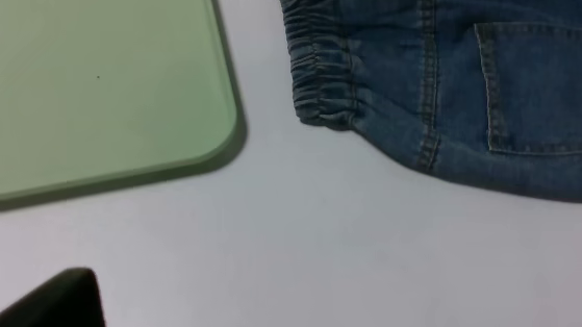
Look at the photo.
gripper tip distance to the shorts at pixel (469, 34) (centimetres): 37.1
